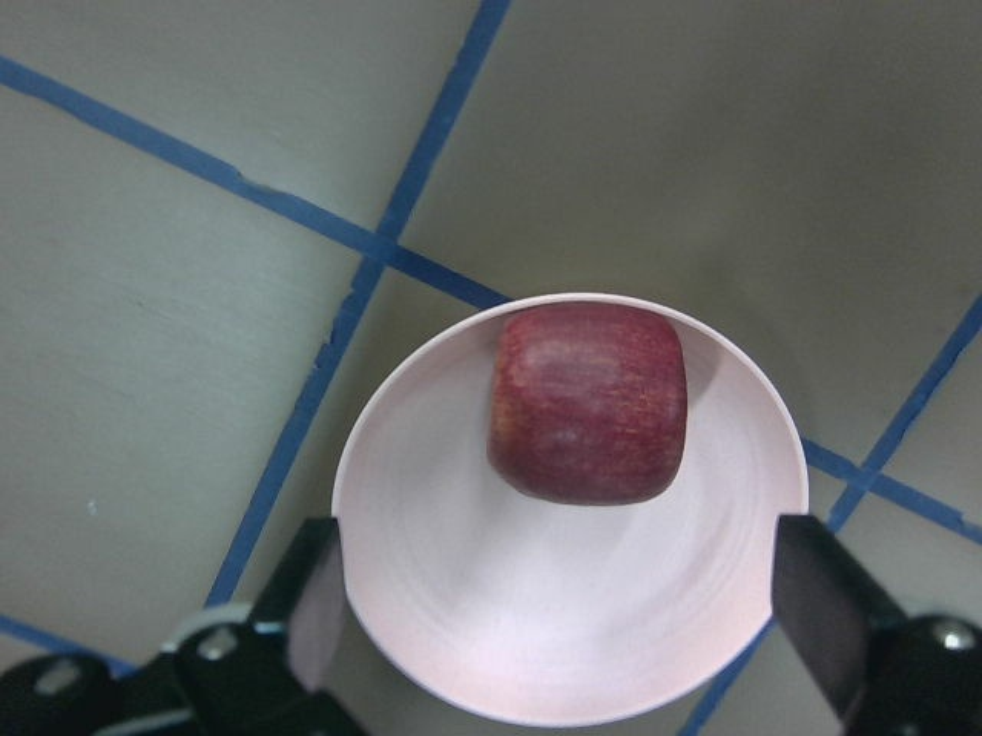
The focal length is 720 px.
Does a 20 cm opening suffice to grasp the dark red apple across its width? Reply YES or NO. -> YES
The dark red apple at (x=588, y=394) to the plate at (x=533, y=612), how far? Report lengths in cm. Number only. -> 15
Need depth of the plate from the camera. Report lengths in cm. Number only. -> 33
